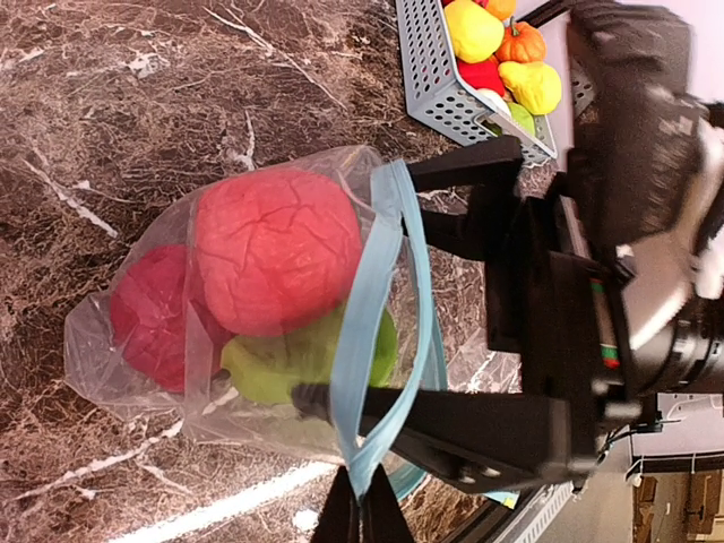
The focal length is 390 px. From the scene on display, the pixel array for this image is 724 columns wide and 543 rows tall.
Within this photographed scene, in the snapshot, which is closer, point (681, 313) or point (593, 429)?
point (593, 429)

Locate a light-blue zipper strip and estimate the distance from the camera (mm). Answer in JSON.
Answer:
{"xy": [373, 304], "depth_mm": 97}

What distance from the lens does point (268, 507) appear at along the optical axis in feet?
0.736

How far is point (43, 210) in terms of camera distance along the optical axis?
7.22 inches

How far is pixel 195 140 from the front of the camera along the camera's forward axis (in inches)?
10.03

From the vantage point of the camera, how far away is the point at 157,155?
236 mm

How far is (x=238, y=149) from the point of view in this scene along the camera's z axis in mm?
274

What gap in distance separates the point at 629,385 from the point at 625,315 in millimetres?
25

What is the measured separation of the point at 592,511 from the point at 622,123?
2.311 ft

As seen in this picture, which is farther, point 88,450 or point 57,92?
point 57,92

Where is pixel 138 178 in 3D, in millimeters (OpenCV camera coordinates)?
(-141, -63, 225)

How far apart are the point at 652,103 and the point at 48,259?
0.273m

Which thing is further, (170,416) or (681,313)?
(170,416)

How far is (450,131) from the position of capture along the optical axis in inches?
16.54

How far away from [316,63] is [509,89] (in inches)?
10.73

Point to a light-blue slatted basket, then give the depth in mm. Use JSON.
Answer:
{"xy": [436, 79], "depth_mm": 363}

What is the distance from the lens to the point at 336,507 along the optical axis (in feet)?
0.231

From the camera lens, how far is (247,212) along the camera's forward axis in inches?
5.06

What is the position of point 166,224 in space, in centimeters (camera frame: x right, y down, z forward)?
(-11.2, -2.9, 21.6)
